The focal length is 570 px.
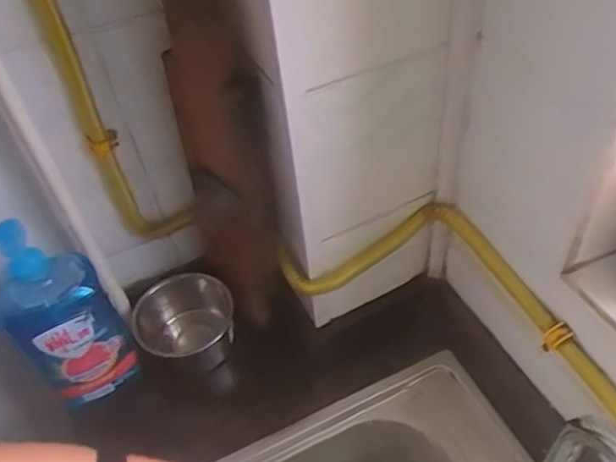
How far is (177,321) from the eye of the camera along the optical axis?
0.842m

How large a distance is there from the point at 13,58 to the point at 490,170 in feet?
1.739

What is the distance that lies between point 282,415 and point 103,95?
49.2 cm

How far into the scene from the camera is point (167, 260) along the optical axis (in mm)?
828

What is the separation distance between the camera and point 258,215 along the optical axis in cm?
70.0

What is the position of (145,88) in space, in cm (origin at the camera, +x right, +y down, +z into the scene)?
(-18.9, -16.7, 67.3)

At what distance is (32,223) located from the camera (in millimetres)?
650

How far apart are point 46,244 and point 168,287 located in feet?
0.703

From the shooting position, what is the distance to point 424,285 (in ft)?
2.594

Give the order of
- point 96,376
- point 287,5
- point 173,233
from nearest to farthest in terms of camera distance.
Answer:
point 287,5 → point 96,376 → point 173,233

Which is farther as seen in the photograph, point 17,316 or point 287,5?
point 17,316

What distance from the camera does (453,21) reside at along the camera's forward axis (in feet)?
1.672

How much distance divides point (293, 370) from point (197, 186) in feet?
0.980

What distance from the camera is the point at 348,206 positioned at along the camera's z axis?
64.0 cm

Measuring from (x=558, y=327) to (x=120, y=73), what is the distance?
54.8 centimetres

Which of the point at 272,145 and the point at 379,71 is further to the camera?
the point at 272,145

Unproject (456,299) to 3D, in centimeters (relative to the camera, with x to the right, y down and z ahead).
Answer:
(20.9, 9.7, 78.5)

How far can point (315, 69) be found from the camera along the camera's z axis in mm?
490

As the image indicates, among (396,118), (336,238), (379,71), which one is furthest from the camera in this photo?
(336,238)

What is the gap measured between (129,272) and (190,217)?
131 mm

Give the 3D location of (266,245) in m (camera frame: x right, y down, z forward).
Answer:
(-0.052, 0.019, 0.727)

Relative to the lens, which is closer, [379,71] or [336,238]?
[379,71]

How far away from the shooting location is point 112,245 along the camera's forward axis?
78.4 centimetres
